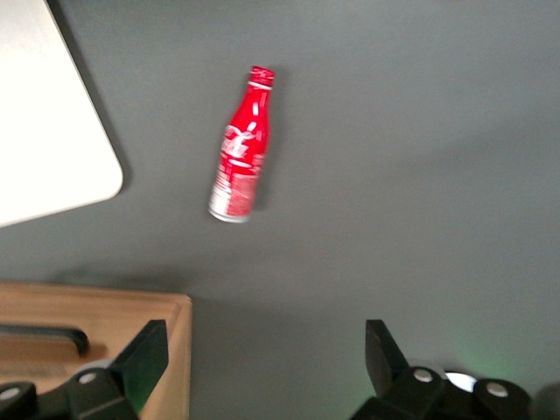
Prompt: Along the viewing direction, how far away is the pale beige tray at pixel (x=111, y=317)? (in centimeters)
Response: 44.6

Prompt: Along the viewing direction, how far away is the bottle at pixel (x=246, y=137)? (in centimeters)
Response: 38.7

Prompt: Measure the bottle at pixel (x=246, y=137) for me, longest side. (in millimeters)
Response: 186

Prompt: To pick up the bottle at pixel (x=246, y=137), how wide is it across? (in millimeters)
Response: 50

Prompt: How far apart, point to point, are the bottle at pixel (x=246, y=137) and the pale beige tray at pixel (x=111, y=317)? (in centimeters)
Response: 29.9

